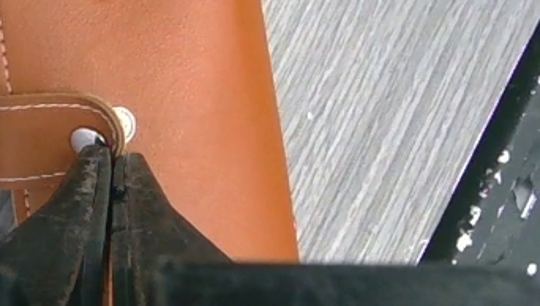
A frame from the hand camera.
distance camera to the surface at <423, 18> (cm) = 22.4
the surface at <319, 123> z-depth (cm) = 21.2
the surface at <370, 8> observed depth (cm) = 21.5
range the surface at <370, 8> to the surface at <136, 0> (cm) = 8.8
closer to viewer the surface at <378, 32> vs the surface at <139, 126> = surface at <139, 126>
